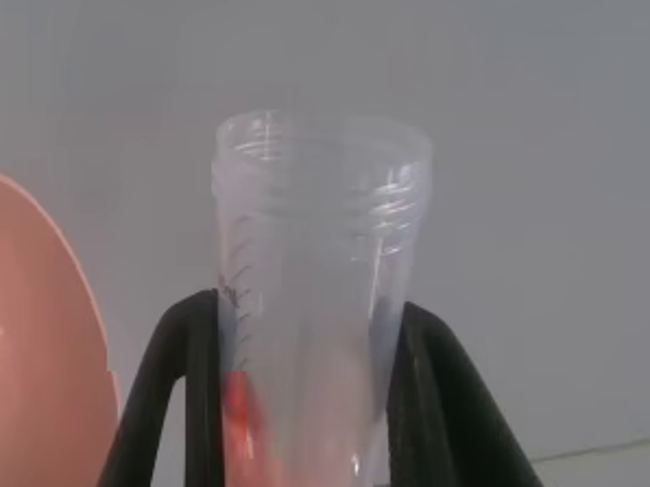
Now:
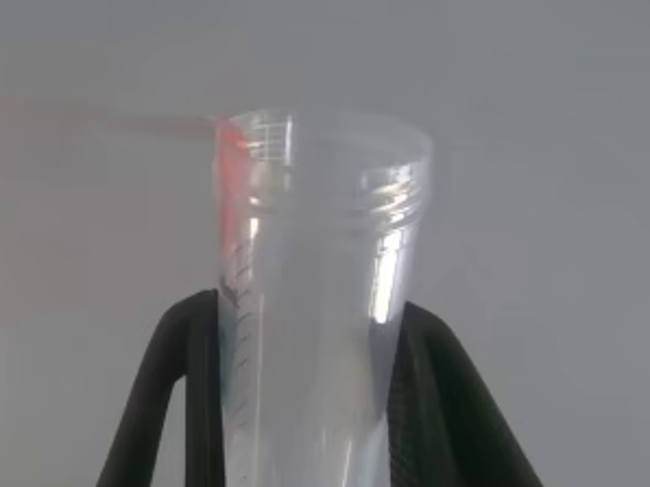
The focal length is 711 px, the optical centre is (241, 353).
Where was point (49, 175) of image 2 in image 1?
[141, 186]
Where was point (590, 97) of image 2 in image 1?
out of view
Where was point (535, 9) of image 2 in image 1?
out of view
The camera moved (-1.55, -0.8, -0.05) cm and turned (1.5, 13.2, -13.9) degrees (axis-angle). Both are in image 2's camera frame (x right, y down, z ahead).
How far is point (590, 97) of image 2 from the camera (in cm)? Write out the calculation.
Same point in image 1: out of view, so can't triangulate
Depth by eye ≈ 30.7 cm
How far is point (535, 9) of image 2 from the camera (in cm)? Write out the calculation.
Same point in image 1: out of view, so can't triangulate
Depth by eye ≈ 28.6 cm
